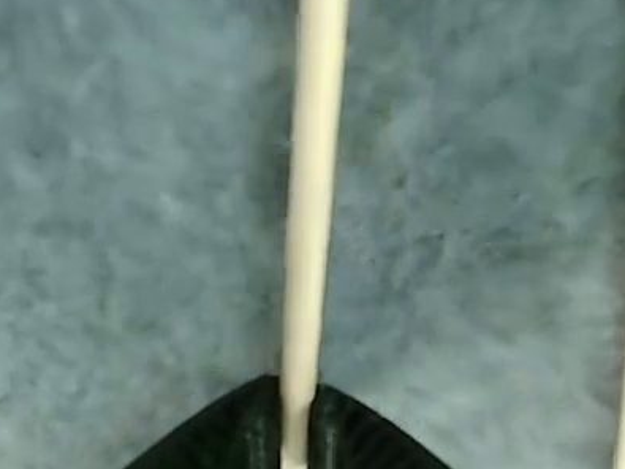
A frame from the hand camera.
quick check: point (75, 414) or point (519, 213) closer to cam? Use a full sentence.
Between point (75, 414) and point (519, 213), the lens is nearest to point (519, 213).

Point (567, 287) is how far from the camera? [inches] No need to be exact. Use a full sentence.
Looking through the camera, point (567, 287) is about 4 inches away.

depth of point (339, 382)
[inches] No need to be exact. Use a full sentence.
From the lens, point (339, 382) is about 5 inches away.

